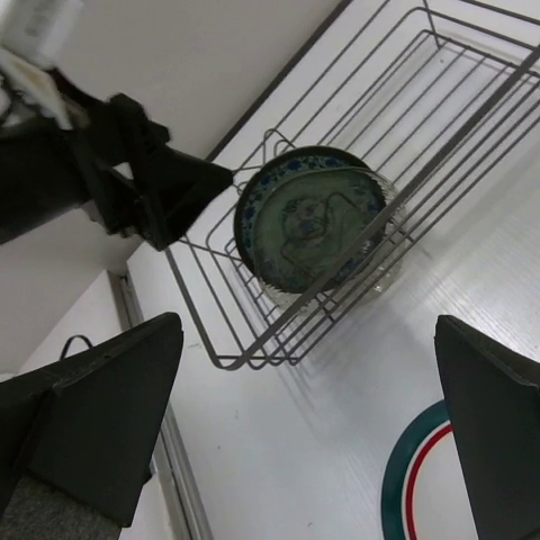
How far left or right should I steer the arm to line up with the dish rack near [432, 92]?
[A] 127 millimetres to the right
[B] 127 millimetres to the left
A

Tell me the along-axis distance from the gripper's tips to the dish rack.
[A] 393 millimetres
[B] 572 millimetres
A

